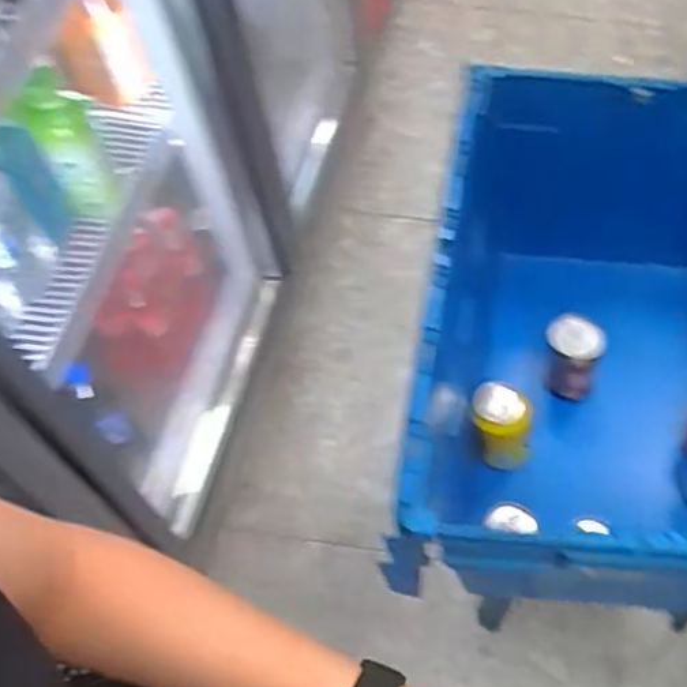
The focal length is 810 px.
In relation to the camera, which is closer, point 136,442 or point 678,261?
point 678,261

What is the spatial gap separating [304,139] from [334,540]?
1.06 meters

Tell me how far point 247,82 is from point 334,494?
0.71 meters

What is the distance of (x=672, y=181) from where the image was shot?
100.7cm

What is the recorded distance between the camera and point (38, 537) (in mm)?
399

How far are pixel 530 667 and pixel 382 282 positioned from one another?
2.819 ft

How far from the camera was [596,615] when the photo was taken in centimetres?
122.2

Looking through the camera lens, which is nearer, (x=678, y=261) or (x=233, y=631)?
(x=233, y=631)

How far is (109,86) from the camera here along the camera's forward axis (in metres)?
1.35

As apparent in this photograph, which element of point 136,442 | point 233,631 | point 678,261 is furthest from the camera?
point 136,442

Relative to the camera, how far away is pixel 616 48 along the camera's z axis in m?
2.28

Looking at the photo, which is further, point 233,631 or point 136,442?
point 136,442

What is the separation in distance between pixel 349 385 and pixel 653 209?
0.73 metres

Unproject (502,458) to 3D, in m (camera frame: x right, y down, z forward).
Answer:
(0.192, 0.139, 0.936)

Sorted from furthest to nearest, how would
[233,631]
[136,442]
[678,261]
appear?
[136,442] → [678,261] → [233,631]

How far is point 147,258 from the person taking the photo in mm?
1436

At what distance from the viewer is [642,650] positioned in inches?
46.70

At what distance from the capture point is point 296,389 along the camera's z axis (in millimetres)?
1640

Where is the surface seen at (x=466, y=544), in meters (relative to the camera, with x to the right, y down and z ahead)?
(0.106, 0.172, 0.664)

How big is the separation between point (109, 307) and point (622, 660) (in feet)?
3.20

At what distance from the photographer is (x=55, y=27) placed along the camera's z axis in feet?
4.19

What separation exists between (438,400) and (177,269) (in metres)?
0.68

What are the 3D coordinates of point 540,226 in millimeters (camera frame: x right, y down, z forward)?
(280, -160, 1120)
